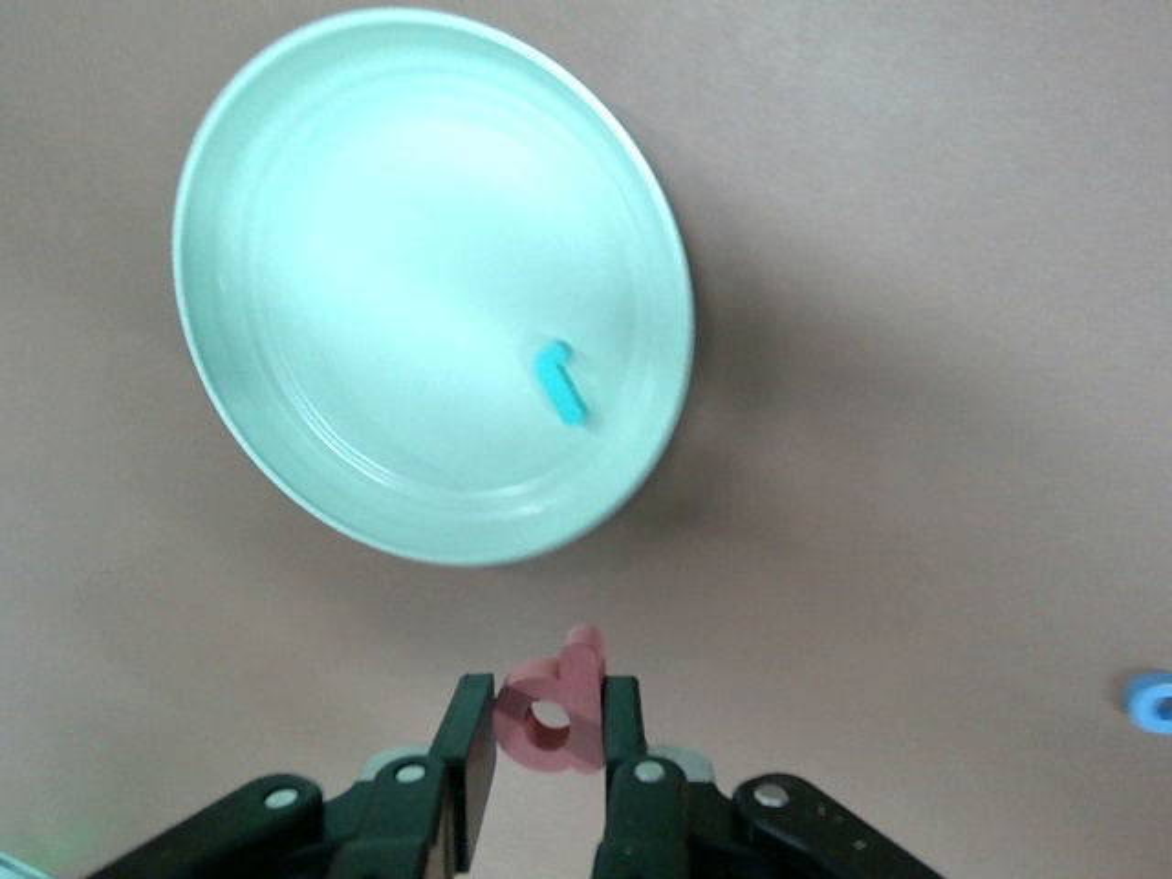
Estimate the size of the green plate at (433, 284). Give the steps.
Actual size ~ 19.6 cm
Edges: (272, 45), (592, 525)
Apparent size = sqrt((592 - 272)**2 + (525 - 45)**2) = 577 px
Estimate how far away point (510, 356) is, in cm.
27.7
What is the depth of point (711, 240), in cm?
25.1
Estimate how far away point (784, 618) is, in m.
0.30
